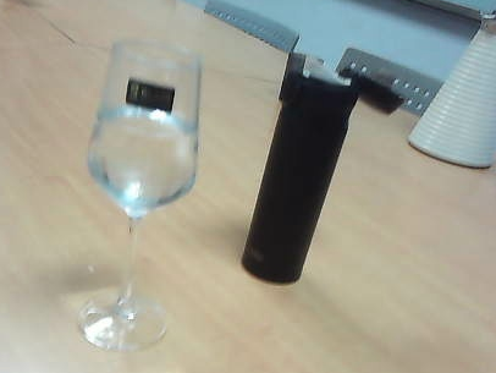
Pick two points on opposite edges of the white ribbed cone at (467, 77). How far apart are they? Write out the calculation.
Actual size ≈ 24.8 cm
Edges: (447, 161), (480, 29)
Apparent size = sqrt((480 - 447)^2 + (161 - 29)^2) = 136 px
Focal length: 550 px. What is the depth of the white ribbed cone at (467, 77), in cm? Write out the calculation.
Depth = focal length * actual size / apparent size = 550 * 24.8 / 136 = 100.3 cm
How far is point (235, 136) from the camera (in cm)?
95.0
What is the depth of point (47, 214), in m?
0.600
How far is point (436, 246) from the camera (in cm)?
72.3
